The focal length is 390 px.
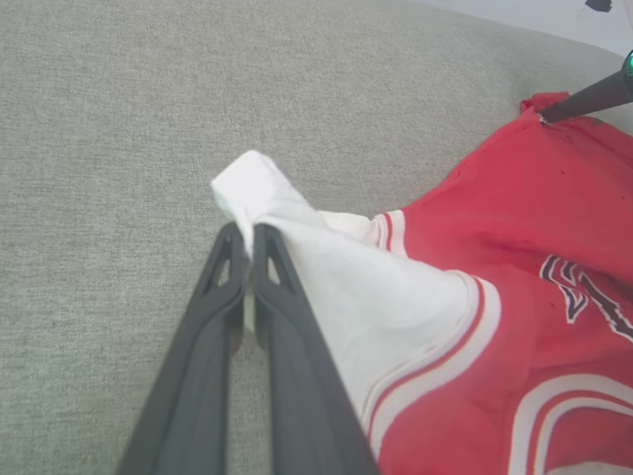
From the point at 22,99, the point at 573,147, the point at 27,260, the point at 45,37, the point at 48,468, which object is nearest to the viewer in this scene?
the point at 48,468

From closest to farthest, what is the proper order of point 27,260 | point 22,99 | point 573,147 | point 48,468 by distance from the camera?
point 48,468 → point 27,260 → point 22,99 → point 573,147

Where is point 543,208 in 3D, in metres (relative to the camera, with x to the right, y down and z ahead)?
(0.146, -0.020, 0.271)

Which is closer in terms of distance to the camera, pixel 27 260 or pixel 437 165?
pixel 27 260

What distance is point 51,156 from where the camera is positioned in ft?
0.551

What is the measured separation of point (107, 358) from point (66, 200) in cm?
7.3

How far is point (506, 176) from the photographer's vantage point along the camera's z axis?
27.8cm

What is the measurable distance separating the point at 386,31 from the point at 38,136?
11.59 inches

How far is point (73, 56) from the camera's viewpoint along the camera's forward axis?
203mm

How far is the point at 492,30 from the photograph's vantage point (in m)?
0.439

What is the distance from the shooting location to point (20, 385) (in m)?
0.129

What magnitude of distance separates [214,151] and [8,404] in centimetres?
14.1

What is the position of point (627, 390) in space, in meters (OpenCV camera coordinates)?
(0.161, 0.079, 0.224)

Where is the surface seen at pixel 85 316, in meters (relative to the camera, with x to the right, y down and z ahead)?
(-0.091, 0.032, 0.146)

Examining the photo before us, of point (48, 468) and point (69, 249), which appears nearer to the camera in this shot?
point (48, 468)

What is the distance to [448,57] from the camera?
35.2 centimetres

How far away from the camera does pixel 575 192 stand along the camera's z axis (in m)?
0.295

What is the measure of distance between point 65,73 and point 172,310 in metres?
0.150

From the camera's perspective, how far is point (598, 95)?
0.973 feet

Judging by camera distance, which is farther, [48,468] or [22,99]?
[22,99]

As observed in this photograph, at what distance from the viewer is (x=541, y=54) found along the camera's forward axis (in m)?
0.441

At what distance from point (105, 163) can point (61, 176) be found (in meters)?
0.021

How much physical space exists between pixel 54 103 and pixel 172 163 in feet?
0.232
